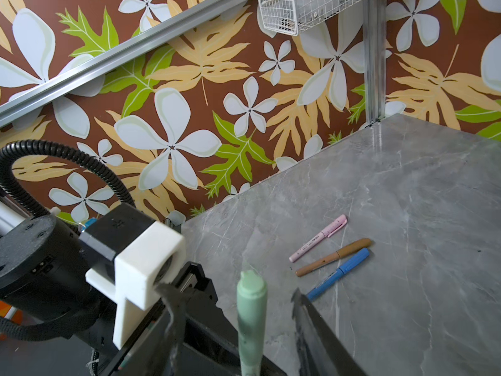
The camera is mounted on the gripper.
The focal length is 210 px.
Measuring x from the photo's centre, increasing to the left, is the brown pen @ [362, 243]'s horizontal error positive or negative? Format: JSON
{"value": "negative"}
With pixel x increasing to the right, is the image centre's x minus the blue pen @ [345, 268]'s x-coordinate positive or negative? Format: JSON
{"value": "negative"}
Which half of the picture would contain the blue pen @ [345, 268], left or right, after a flip that keeps the left and right edges where they are? Format: JSON
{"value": "right"}
